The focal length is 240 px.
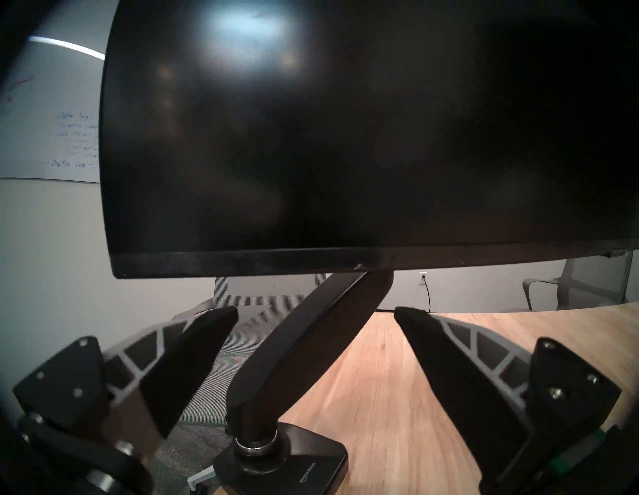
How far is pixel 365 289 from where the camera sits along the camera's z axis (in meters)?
0.23

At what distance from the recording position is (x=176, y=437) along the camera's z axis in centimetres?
99.8

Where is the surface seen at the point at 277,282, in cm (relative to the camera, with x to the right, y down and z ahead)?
(-17.7, 16.1, 106.4)

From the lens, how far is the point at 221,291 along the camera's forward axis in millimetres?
978

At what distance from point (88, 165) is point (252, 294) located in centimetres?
103.0

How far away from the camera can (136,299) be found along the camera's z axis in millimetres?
1249

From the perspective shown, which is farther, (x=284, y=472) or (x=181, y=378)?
(x=284, y=472)

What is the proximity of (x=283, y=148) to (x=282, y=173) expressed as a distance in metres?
0.01

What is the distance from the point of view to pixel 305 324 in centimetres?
20.4

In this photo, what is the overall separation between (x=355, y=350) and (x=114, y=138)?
45.5cm

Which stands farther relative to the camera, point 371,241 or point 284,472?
point 284,472

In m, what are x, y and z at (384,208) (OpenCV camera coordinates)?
(0.029, -0.017, 0.106)

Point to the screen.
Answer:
[346,138]

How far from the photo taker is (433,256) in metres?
0.11

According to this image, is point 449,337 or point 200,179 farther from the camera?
point 200,179

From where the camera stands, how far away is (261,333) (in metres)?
0.99

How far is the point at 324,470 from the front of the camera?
0.590 ft

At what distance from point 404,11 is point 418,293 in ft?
8.40
